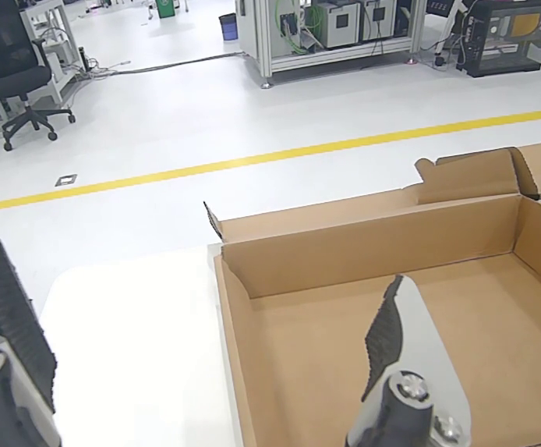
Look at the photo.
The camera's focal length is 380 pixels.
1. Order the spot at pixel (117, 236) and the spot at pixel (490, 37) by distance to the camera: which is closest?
the spot at pixel (117, 236)
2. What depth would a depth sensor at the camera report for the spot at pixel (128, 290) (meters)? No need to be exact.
Somewhere near 0.4 metres.
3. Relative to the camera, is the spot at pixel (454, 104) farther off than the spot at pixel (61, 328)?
yes
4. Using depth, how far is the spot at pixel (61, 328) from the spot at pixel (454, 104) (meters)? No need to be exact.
About 2.7 metres, straight-line.
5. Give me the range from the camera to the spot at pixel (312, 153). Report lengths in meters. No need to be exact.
I'd say 2.2 metres.
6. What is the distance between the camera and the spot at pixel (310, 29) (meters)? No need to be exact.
Roughly 3.2 metres from the viewpoint.
